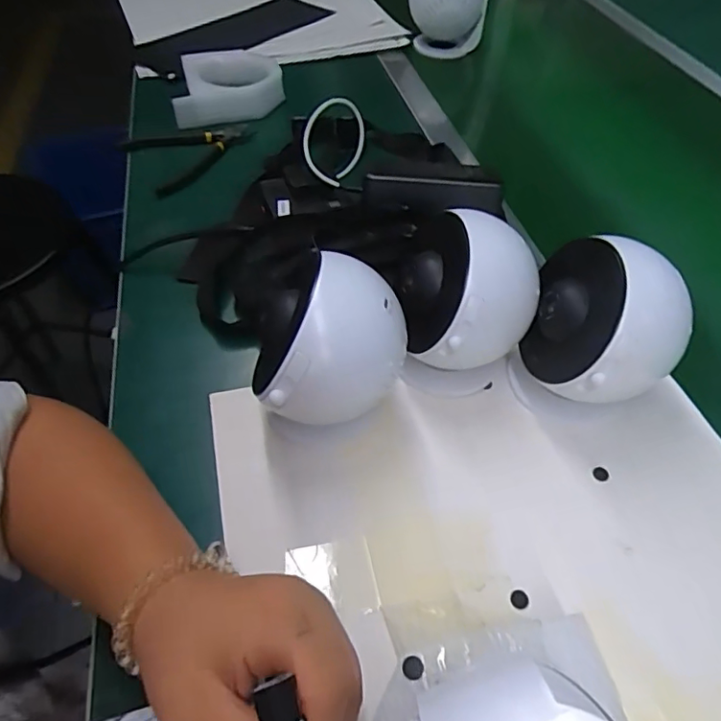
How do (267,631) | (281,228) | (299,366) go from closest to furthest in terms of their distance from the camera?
(267,631)
(299,366)
(281,228)

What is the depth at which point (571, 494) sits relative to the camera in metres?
0.362

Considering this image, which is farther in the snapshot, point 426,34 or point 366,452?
point 426,34

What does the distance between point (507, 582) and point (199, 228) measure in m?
0.388

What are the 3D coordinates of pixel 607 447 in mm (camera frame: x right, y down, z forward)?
(172, 60, 377)

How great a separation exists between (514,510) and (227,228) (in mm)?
345

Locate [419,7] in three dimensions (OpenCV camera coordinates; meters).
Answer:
(0.084, -0.503, 0.771)

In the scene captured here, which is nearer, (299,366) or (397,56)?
(299,366)

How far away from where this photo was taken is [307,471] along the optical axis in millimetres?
362

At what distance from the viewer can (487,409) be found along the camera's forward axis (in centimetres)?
40.2

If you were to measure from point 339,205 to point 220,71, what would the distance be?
31.0 centimetres

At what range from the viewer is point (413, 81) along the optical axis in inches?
32.54

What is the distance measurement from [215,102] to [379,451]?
50.5cm

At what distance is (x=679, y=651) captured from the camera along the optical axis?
0.296m

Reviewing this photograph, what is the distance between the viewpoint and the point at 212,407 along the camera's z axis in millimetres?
401

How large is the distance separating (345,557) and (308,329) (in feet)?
0.461

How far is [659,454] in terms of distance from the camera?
0.373 m

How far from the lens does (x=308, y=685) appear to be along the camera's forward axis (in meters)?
0.182

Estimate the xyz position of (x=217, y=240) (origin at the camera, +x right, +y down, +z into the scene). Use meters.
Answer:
(-0.132, -0.110, 0.497)

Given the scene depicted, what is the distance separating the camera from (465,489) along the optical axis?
36.4cm

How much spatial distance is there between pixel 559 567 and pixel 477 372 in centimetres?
14.5

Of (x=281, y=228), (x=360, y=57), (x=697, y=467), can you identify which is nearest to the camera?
(x=697, y=467)

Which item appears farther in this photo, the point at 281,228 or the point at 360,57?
the point at 360,57
